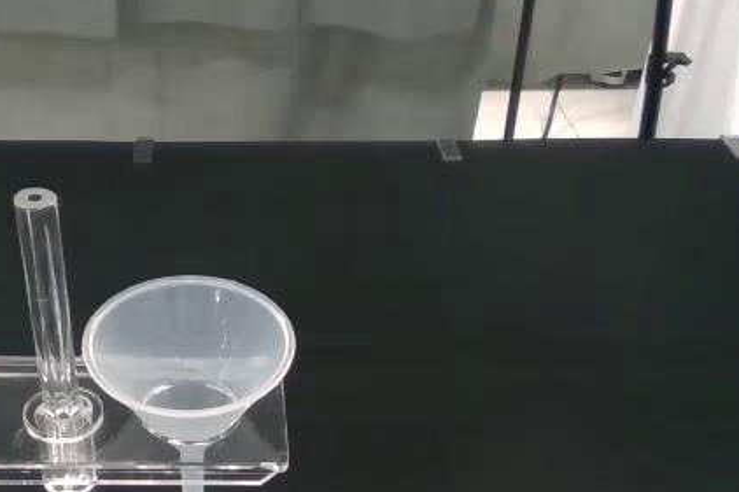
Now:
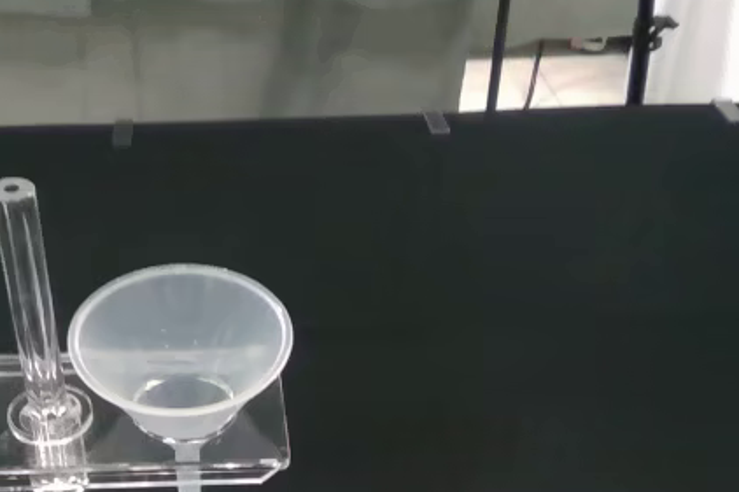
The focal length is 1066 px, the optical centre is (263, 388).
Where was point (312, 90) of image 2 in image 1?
[329, 115]
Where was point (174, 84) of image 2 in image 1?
[195, 107]
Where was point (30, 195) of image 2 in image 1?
[52, 204]
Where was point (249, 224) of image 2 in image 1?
[262, 243]
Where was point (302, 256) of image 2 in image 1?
[312, 275]
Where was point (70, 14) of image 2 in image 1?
[97, 37]
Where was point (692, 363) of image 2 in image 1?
[689, 391]
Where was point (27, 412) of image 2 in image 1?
[41, 411]
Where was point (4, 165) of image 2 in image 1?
[26, 177]
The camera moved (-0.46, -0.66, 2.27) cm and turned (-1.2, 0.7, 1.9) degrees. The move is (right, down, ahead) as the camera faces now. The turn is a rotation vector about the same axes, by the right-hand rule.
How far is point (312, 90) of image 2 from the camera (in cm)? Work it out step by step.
Match in image 1: (329, 115)
Lens distortion: small
Without the rotation = (329, 115) rotated by (1.2, -0.7, -1.9) degrees = (307, 89)
Shift in x = 307 − 312 = -5 px, too small to triangulate
Depth ≈ 117.0 cm
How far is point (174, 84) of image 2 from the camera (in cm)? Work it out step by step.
Match in image 1: (195, 107)
Lens distortion: small
Without the rotation = (195, 107) rotated by (1.2, -0.7, -1.9) degrees = (172, 85)
Shift in x = 172 − 174 = -2 px, too small to triangulate
Depth ≈ 114.5 cm
